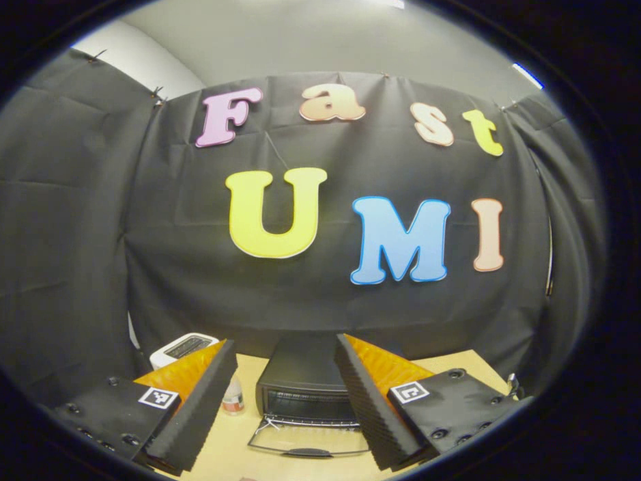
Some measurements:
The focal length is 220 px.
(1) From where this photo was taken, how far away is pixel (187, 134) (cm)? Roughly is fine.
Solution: 71
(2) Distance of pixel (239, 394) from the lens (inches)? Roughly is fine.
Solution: 14
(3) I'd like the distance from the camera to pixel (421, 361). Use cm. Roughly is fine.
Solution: 68
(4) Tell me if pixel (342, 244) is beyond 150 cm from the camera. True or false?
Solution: false
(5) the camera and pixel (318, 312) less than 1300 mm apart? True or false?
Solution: true
